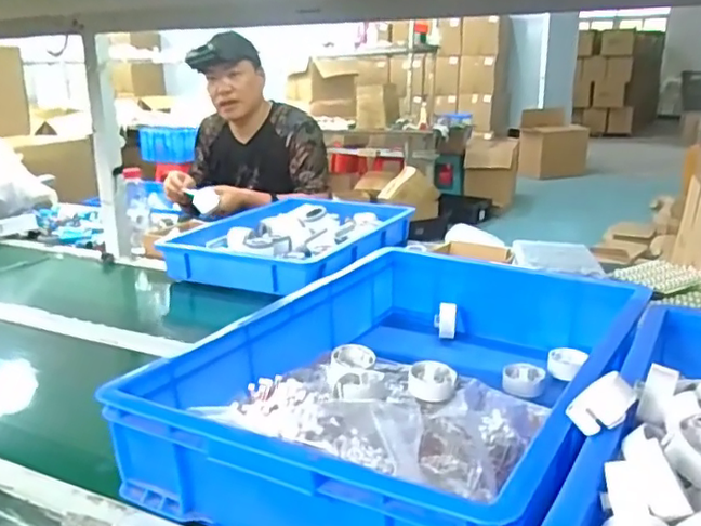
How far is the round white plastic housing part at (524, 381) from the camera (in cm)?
86.6
